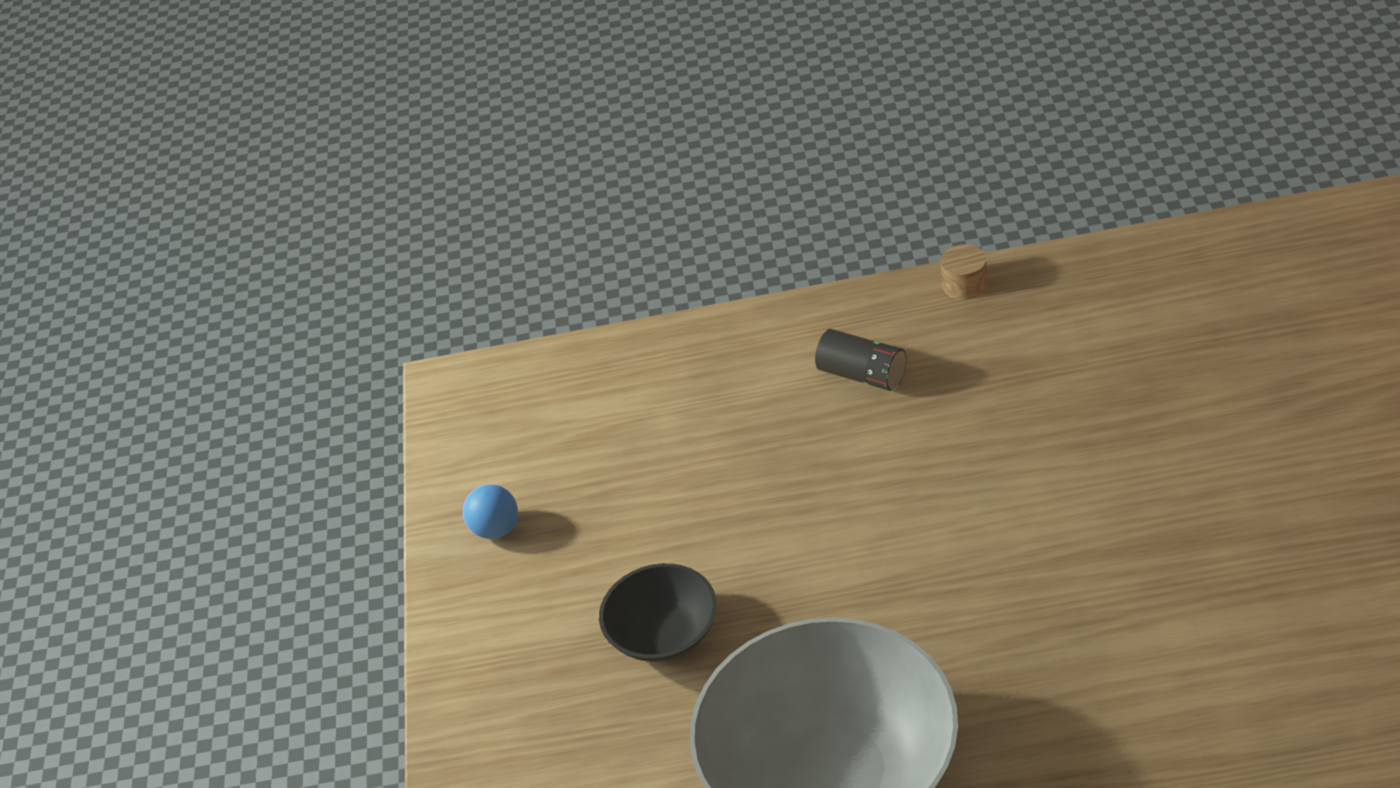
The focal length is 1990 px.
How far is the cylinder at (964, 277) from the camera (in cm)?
157.7
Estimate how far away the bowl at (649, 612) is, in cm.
135.5
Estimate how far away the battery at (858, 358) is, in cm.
152.0
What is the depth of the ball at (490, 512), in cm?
143.7
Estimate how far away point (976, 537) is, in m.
1.385
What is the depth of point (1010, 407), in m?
1.466
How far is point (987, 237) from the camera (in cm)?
285.0
